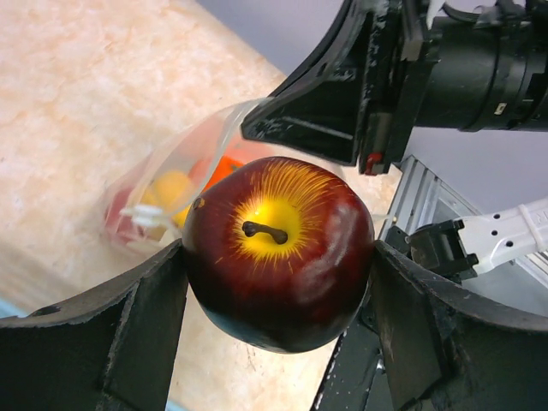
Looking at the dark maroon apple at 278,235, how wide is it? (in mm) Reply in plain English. The true width of the dark maroon apple at 278,235 is 68 millimeters.
